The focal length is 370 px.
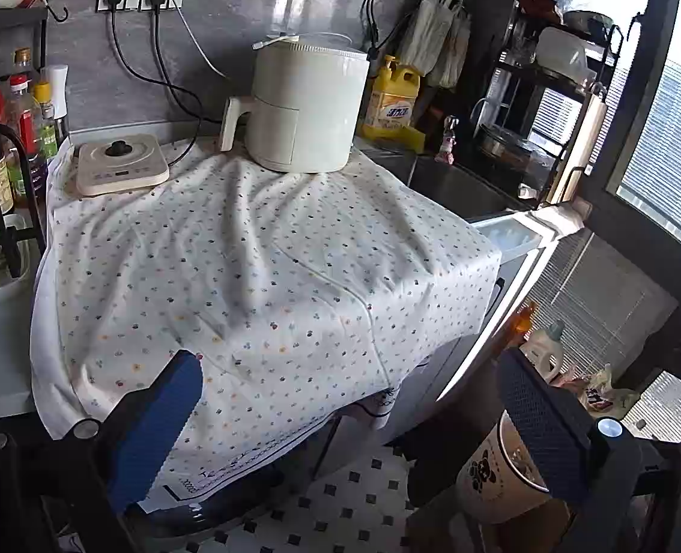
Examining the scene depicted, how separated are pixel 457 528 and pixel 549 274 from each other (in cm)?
82.7

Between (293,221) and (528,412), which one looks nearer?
(528,412)

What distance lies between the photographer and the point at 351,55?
581 millimetres

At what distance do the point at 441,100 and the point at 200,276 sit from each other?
94.4 centimetres

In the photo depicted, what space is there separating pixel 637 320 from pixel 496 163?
65.6 centimetres

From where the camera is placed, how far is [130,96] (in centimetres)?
61.8

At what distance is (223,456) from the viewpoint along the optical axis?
17.24 inches

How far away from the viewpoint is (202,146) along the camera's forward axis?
709 mm

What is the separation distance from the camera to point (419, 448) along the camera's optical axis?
127.1 cm

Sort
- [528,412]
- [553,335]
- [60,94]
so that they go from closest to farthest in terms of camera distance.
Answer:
[528,412], [60,94], [553,335]

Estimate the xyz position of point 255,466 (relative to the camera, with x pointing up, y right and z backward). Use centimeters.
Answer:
(-32.1, -14.2, -55.1)

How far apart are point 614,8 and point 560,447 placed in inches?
48.81

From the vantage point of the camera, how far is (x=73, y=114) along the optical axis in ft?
1.84

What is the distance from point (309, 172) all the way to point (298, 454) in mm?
605

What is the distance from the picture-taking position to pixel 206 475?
0.45 meters

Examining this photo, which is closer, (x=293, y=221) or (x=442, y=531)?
(x=293, y=221)

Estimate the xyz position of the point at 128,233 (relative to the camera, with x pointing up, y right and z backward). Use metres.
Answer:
(0.056, -0.302, -0.461)

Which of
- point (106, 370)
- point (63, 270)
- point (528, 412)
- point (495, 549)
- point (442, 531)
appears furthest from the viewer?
point (442, 531)

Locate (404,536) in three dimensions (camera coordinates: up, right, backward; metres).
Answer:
(-0.870, 0.205, -0.993)

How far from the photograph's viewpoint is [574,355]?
41.28 inches

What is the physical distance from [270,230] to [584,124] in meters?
0.74

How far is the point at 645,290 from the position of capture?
2.656 ft

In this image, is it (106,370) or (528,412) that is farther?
(106,370)
